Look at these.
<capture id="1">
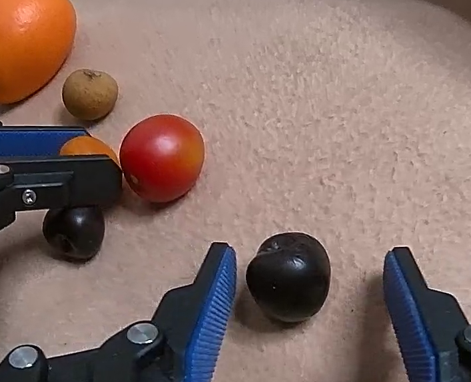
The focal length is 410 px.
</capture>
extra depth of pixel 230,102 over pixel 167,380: 3.9 in
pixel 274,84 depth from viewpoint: 6.9 in
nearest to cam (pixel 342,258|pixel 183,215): pixel 342,258
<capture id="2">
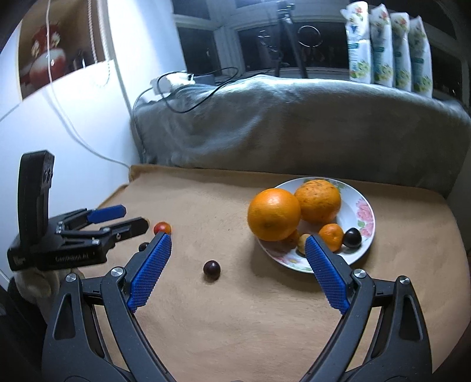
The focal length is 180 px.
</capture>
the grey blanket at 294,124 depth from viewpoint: 10.7 in
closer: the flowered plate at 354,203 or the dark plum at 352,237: the dark plum
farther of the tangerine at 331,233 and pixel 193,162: pixel 193,162
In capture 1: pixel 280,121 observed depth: 6.5 in
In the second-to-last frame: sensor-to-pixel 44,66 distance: 7.9 in
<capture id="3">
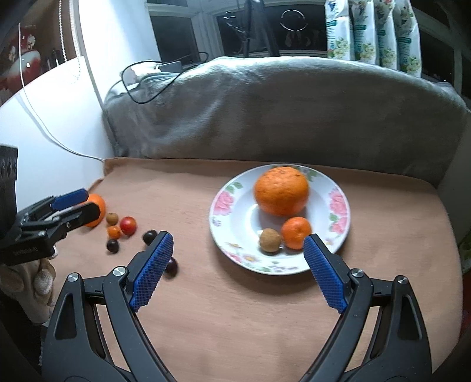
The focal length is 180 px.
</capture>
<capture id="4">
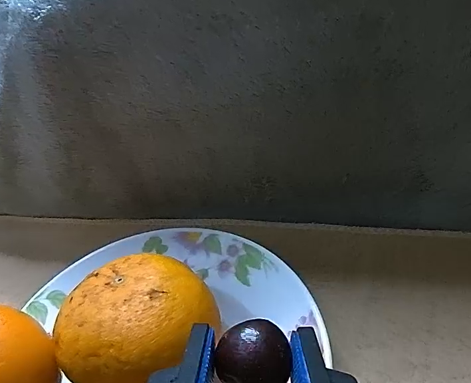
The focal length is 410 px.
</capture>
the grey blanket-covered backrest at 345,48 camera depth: 5.9 in
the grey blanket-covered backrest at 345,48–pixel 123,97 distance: 4.2 in
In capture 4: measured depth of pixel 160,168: 8.7 in
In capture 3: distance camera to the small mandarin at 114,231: 10.3 in
